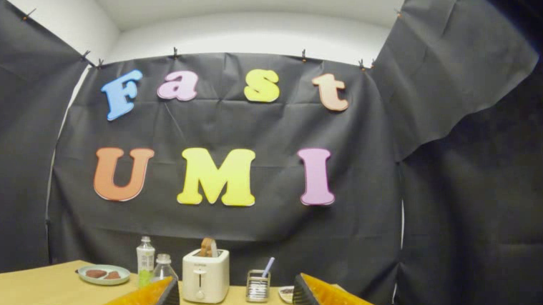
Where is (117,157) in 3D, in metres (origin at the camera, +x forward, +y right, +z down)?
(0.894, -0.701, 0.000)

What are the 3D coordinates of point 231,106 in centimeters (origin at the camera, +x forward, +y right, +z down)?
(106.8, -18.3, -25.4)

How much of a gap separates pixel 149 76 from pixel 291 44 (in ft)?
3.096

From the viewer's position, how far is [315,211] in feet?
2.961

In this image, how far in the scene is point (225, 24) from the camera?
1.549 meters

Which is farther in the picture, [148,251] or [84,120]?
[84,120]

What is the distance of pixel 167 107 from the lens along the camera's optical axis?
103.7 centimetres

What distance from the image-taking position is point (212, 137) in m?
0.996

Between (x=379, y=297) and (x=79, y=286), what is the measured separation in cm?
117.4

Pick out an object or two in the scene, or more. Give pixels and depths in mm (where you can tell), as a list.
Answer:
- white toaster (206, 278): 510 mm
- green plate (104, 273): 496 mm
- small dish (286, 294): 542 mm
- small rack (258, 288): 535 mm
- small clear bottle (146, 258)

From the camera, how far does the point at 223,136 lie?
1.005 m

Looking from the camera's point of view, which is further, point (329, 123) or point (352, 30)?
point (352, 30)

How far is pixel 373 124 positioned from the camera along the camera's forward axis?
1078 millimetres

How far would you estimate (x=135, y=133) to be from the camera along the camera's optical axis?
0.960 meters

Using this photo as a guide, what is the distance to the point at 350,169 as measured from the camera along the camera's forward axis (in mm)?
1000

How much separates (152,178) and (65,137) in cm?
66.6

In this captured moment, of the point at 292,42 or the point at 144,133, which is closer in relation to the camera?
the point at 144,133

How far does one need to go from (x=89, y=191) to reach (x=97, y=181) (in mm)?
72
